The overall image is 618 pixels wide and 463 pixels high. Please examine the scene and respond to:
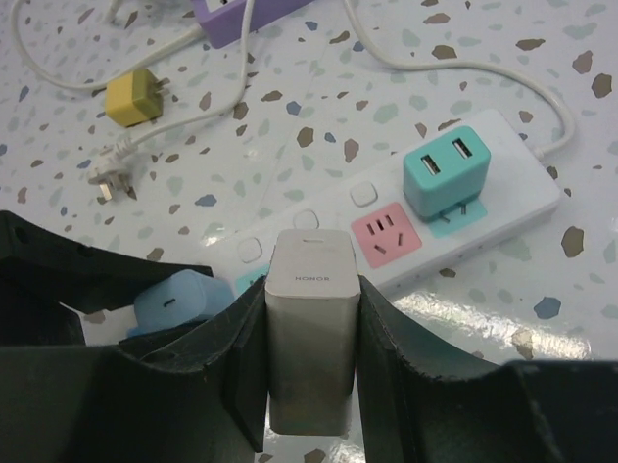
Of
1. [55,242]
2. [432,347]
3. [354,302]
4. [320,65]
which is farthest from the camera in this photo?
[320,65]

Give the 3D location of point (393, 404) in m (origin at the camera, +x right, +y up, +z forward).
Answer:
(0.016, -0.032, 0.070)

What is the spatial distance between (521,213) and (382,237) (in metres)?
0.080

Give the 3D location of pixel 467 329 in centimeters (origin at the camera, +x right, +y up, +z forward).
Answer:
(9.7, -6.0, 23.3)

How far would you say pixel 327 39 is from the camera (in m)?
0.346

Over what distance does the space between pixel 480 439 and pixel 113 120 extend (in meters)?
0.424

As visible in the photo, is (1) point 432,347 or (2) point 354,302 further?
(2) point 354,302

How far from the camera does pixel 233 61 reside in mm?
368

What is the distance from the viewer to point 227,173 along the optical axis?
0.323 metres

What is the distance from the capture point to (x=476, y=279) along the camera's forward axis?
241mm

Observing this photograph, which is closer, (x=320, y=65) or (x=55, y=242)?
(x=55, y=242)

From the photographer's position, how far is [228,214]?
0.309 metres

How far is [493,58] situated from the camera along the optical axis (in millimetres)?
294

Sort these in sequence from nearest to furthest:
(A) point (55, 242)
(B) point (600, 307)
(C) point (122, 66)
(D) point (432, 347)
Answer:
1. (D) point (432, 347)
2. (A) point (55, 242)
3. (B) point (600, 307)
4. (C) point (122, 66)

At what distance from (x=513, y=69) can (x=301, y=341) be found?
0.279m

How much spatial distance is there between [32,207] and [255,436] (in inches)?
14.89

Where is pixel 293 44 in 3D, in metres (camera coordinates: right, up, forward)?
(-0.014, 0.171, 0.355)

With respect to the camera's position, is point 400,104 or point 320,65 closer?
point 400,104

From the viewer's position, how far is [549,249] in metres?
0.236

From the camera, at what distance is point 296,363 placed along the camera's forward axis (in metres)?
0.119

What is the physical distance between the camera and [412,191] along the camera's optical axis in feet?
0.692

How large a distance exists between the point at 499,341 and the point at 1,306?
24.8cm

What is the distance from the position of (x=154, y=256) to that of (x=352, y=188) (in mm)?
172
